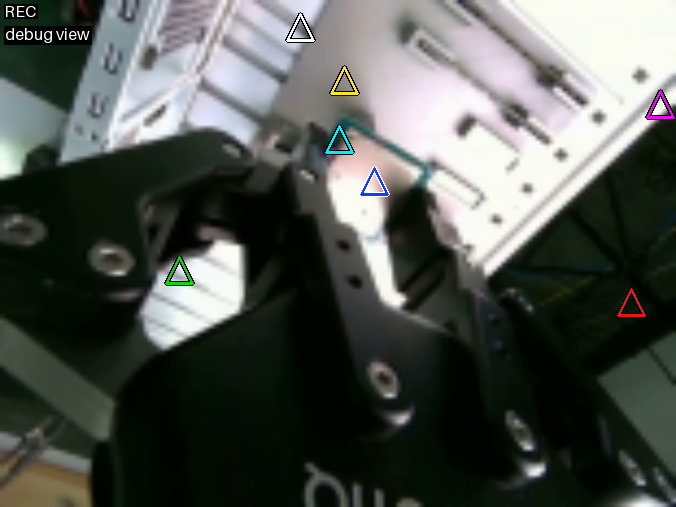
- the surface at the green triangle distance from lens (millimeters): 443
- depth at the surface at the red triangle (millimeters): 1535
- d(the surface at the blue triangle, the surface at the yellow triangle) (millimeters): 213
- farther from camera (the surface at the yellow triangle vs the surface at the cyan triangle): surface at the yellow triangle
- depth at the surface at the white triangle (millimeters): 314
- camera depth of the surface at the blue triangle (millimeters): 149
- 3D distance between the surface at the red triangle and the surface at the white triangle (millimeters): 1696
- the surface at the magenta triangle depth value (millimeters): 344
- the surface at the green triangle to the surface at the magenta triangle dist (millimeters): 470
